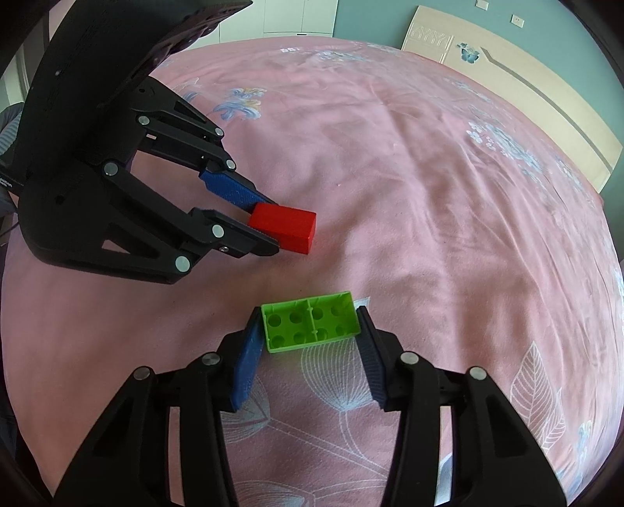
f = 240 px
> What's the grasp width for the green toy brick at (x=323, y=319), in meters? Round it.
0.02 meters.
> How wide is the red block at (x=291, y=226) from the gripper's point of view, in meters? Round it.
0.02 meters.
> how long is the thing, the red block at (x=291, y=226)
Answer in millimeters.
41 millimeters.
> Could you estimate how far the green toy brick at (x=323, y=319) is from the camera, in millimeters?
108 millimeters.
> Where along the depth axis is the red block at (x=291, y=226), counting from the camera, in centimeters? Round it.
14 centimeters.
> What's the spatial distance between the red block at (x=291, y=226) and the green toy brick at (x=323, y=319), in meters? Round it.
0.06 meters.
